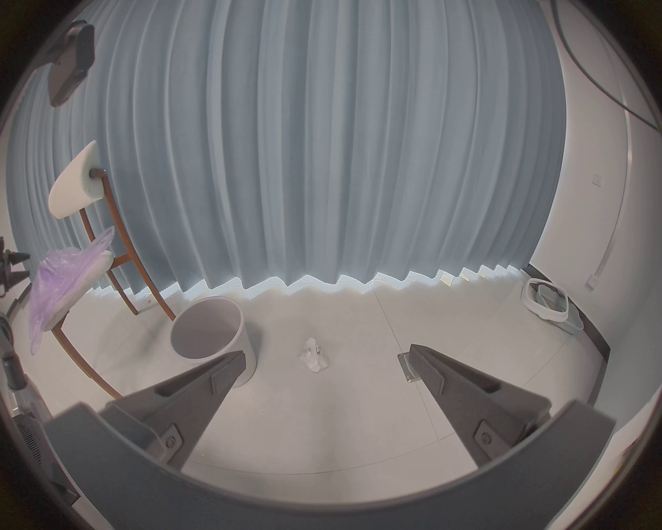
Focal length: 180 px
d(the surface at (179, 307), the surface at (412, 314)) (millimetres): 1153
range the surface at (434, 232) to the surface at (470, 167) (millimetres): 364
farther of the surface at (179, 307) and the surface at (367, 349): surface at (179, 307)
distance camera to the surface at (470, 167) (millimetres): 618
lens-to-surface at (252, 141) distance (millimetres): 562
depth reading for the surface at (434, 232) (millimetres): 824
